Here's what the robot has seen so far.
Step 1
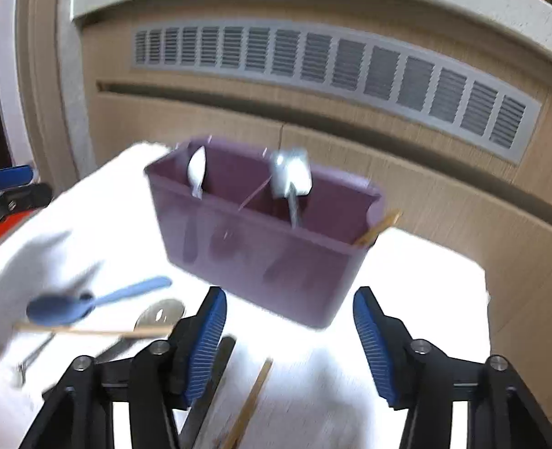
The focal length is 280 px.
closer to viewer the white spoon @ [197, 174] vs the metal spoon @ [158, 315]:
the metal spoon
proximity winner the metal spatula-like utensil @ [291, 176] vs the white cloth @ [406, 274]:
the metal spatula-like utensil
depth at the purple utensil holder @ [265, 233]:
18.2 cm
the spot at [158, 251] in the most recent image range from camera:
28.4 cm
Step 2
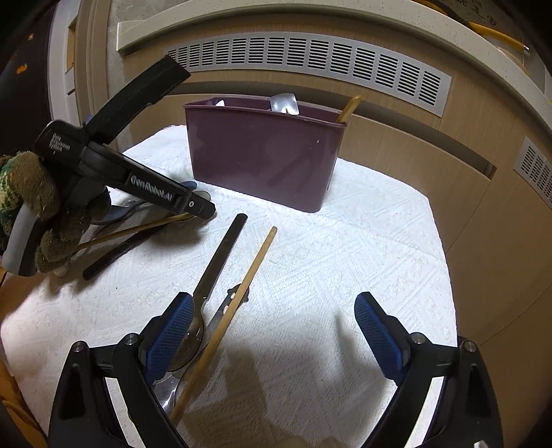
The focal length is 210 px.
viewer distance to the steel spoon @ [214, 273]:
17.0 cm
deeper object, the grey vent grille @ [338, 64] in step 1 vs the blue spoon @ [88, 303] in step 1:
the grey vent grille
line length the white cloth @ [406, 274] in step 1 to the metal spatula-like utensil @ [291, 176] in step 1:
17.2 cm
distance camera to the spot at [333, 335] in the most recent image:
14.0 cm
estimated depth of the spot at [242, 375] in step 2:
11.5 cm
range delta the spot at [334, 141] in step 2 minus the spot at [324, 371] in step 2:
5.7 cm
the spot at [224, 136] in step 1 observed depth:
39.1 cm
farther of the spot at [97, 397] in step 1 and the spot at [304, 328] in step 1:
the spot at [304, 328] in step 1
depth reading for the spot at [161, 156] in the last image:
31.9 cm
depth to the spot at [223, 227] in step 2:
21.1 cm
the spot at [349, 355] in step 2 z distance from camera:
12.8 cm
